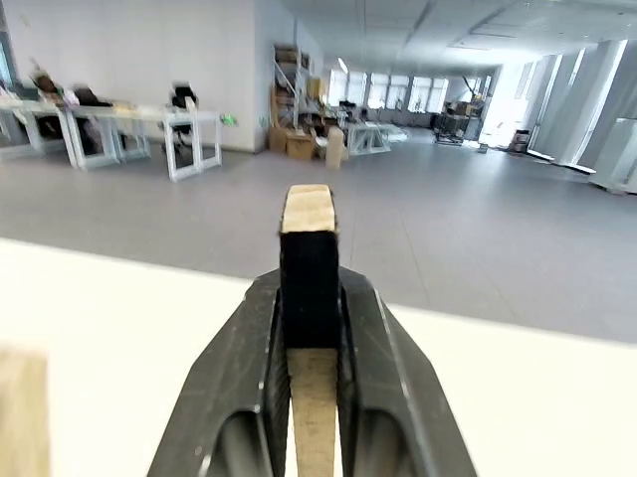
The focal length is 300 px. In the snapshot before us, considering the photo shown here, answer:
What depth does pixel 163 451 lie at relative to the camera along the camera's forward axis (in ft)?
0.187

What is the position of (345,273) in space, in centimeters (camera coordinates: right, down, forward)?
(0.9, 0.4, 8.2)

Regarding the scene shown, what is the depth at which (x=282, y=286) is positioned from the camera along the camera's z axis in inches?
2.64

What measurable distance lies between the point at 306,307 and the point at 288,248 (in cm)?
1.4

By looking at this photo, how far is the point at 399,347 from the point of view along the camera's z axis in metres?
0.063

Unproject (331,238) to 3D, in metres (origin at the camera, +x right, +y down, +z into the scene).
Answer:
(0.004, -0.004, 0.065)

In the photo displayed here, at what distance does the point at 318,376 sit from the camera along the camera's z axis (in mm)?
72

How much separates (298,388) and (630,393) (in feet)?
1.675

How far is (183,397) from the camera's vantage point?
0.063 metres

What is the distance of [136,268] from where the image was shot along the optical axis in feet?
1.784

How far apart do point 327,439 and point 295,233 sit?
60 millimetres

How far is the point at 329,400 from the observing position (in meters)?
0.076

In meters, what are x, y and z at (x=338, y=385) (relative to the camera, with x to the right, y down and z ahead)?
(0.005, 0.027, 0.065)

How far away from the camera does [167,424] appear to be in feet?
0.199

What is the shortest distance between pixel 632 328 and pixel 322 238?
239.2 centimetres

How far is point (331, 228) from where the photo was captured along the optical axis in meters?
0.064

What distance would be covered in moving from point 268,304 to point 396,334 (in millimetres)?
31
